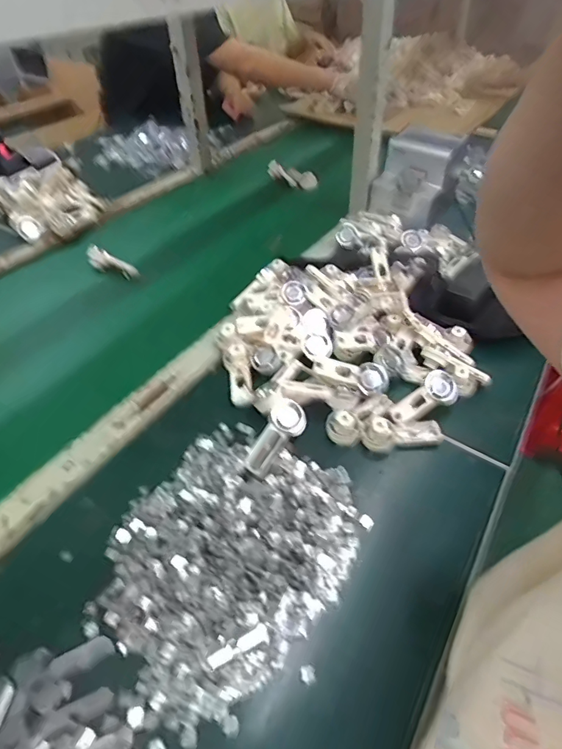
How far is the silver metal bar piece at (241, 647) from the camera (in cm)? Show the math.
Edge pixels: (209, 667), (268, 630)
Real span ≈ 6.1 cm
Span in the image = √((268 - 209)² + (667 - 630)²) = 70 px
Focal length ≈ 460 px
Depth = focal length × real span / span in the image = 460 × 6.1 / 70 = 40.1 cm
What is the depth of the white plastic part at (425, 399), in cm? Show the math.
Edge pixels: (395, 421), (447, 372)
Real span ≈ 9.2 cm
Span in the image = √((447 - 395)² + (421 - 372)²) = 71 px
Depth = focal length × real span / span in the image = 460 × 9.2 / 71 = 59.6 cm
